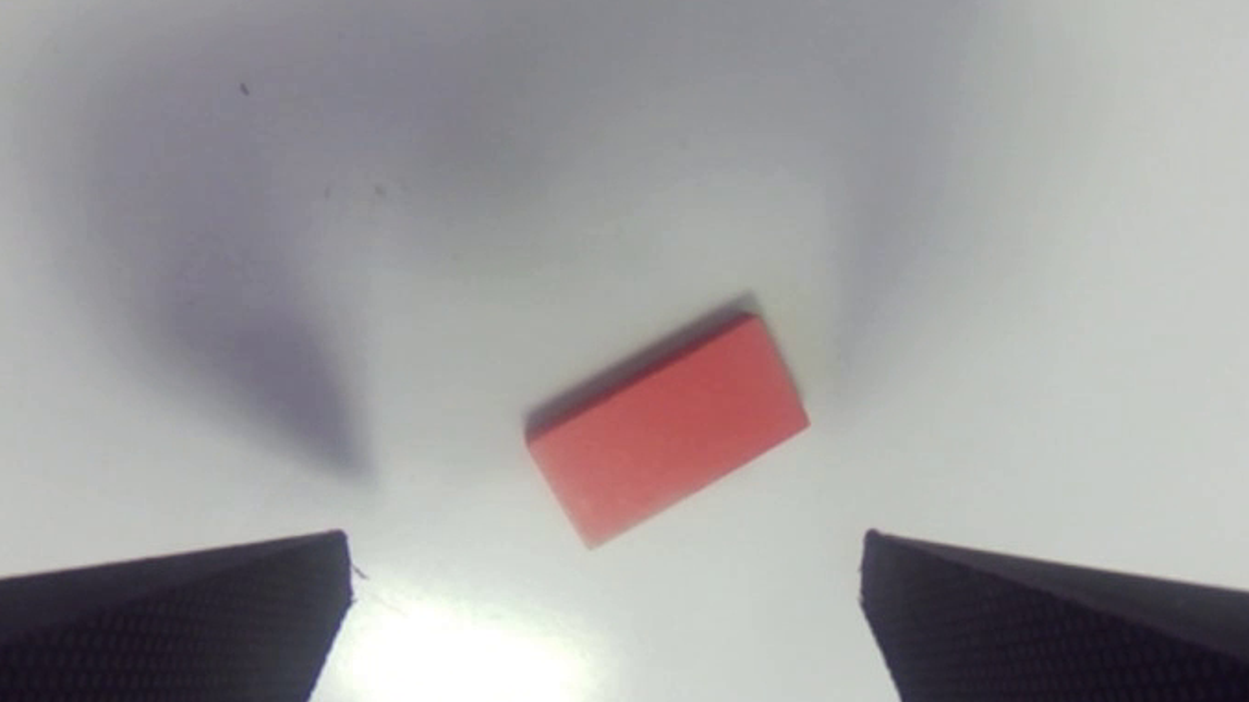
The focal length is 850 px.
**Give the pixel coordinates of a red brick.**
(667, 423)

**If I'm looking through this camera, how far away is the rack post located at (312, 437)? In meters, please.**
rack post not found

